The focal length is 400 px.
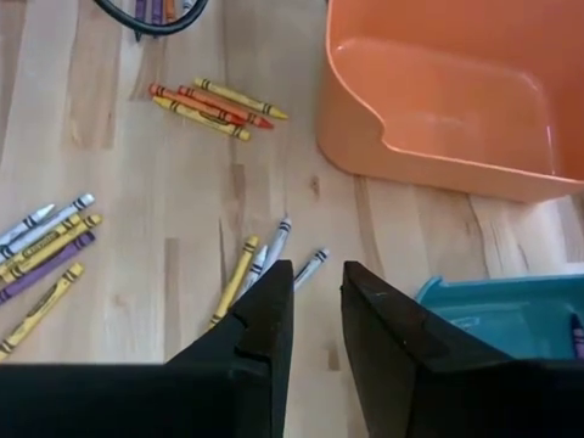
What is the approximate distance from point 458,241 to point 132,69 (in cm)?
33.4

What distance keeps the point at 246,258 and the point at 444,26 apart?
0.964 feet

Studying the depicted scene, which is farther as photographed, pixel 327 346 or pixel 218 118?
pixel 218 118

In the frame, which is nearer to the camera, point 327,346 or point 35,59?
point 327,346

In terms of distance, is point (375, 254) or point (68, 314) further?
point (375, 254)

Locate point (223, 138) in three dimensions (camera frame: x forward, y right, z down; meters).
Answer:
(0.352, -0.061, -0.072)

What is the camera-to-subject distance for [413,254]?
0.342 metres

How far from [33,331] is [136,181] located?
13.4 centimetres

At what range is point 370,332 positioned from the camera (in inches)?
3.21

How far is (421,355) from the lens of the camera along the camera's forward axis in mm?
62

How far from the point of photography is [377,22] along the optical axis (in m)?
0.382

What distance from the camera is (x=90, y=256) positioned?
0.303 meters

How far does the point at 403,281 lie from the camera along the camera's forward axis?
0.333m

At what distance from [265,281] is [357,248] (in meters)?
0.254

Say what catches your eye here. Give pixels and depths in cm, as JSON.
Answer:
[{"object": "orange bin", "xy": [484, 99], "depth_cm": 40.3}]

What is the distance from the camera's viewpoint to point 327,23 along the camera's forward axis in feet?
0.836

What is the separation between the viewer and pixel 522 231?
36.4cm

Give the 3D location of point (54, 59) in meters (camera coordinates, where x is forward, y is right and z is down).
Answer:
(0.353, -0.216, -0.145)
